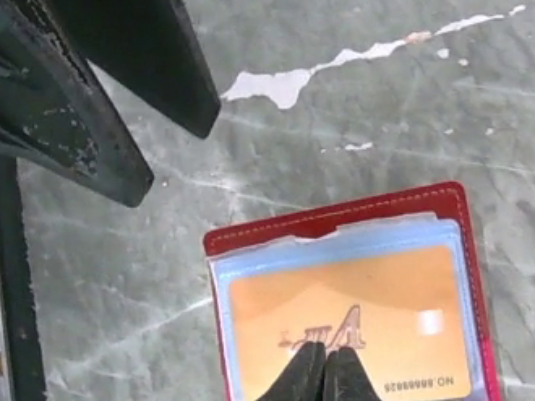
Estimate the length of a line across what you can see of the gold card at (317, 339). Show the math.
True size ≈ 8.5 cm
Endpoints: (237, 350), (461, 320)
Size in the image = √((461 - 237)² + (350 - 320)²) = 226 px
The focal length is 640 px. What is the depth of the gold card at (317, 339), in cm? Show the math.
Distance = focal length · true size / size in the image = 640 · 8.5 / 226 = 24.1 cm
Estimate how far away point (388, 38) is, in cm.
24.9
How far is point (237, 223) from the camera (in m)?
0.26
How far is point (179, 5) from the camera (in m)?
0.17
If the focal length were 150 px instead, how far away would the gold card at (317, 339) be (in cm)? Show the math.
Distance = focal length · true size / size in the image = 150 · 8.5 / 226 = 5.6 cm
